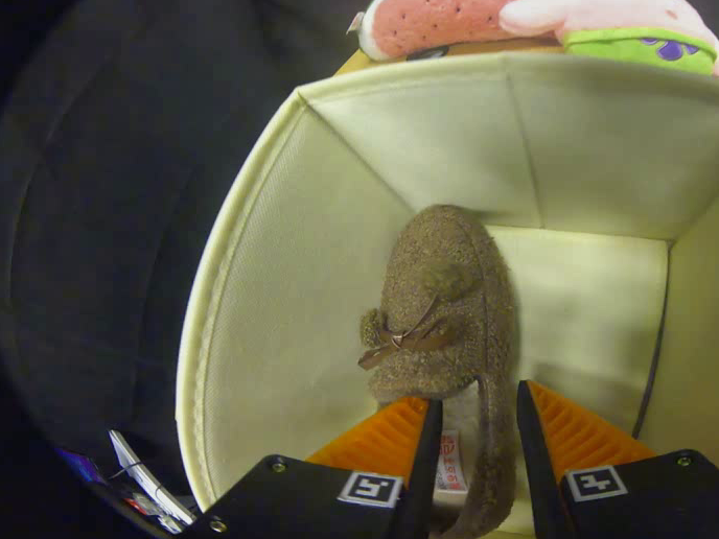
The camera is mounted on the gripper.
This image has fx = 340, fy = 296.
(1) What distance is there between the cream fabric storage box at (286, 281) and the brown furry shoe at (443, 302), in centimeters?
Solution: 8.1 centimeters
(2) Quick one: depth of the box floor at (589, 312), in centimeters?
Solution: 18.3 centimeters
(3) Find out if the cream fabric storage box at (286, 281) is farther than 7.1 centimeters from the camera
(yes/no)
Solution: Yes
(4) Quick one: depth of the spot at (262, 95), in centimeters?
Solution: 71.3 centimeters
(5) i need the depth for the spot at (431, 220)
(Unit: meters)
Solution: 0.203 meters
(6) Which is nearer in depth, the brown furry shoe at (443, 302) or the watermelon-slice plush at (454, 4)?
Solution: The brown furry shoe
